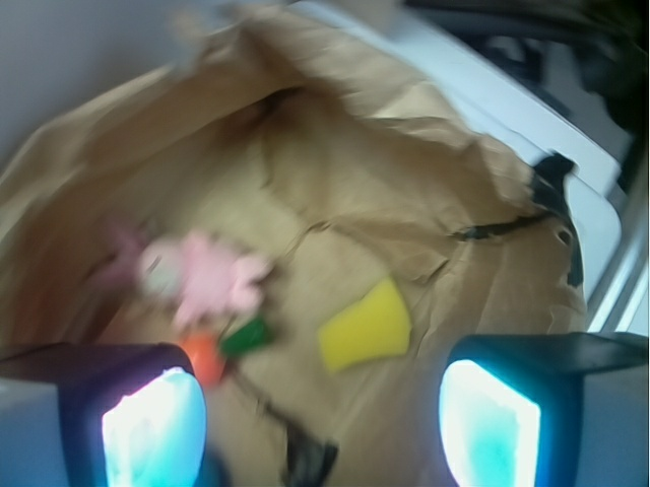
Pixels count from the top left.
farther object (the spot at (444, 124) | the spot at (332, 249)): spot at (332, 249)
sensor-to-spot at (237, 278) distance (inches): 8
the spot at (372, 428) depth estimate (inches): 8
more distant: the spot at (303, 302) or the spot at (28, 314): spot at (303, 302)
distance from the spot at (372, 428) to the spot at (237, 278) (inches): 5
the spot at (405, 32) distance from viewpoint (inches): 9
